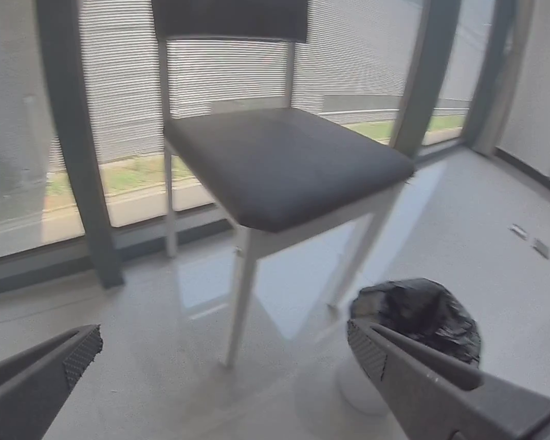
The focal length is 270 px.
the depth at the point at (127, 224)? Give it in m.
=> Somewhere near 0.73 metres.
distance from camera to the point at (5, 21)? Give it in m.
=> Approximately 0.26 metres.
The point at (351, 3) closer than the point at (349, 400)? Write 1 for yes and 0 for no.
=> 0
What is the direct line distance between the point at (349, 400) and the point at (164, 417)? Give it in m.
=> 0.40 metres
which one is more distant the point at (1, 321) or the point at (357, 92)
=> Probably the point at (357, 92).
